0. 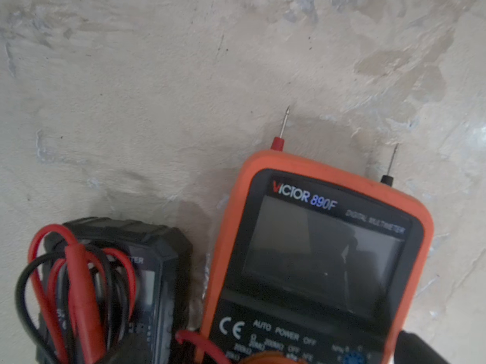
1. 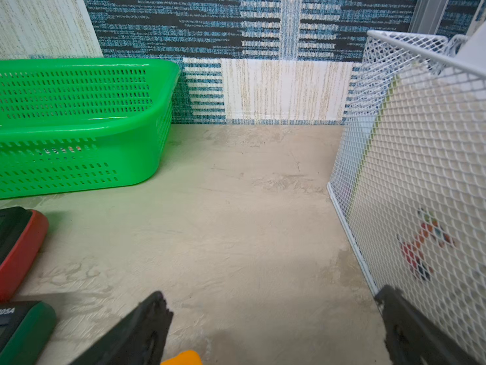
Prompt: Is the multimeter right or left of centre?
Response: Left.

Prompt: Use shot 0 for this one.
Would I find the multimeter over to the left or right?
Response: Right.

